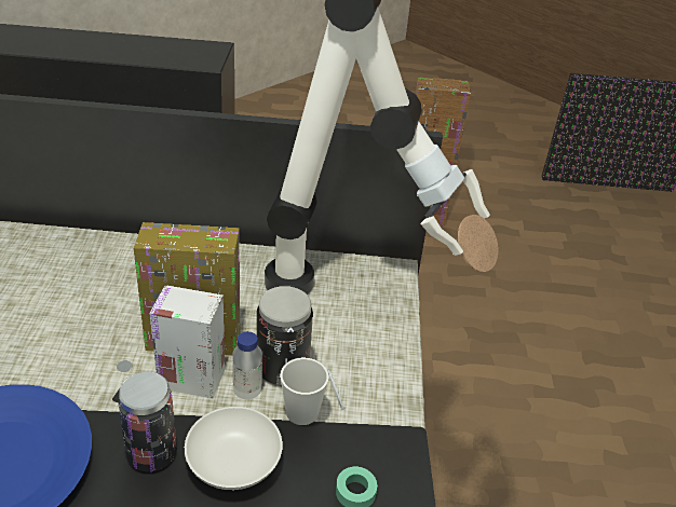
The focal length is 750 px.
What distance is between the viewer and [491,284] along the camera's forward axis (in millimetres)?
2923

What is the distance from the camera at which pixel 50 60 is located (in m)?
2.326

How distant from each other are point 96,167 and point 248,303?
406mm

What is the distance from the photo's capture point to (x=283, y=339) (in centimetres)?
113.0

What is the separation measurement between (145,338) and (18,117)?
0.502m

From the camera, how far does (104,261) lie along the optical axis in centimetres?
140.8

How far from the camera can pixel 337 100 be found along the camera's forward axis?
1126 millimetres

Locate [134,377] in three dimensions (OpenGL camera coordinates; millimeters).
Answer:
(-277, -169, -1012)

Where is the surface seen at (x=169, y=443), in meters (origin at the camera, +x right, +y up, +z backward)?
(-0.236, -0.265, -1.039)

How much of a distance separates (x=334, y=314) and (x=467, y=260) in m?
0.268

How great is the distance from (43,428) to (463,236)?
28.02 inches

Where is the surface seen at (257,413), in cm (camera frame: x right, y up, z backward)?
(-12.0, -23.8, -111.0)

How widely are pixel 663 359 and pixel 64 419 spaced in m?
2.205

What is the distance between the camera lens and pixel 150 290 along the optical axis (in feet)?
3.787

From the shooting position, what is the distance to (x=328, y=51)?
3.520 ft

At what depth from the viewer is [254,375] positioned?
1146 millimetres

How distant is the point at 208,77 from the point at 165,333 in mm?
1418

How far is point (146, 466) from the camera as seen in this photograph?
1.043m
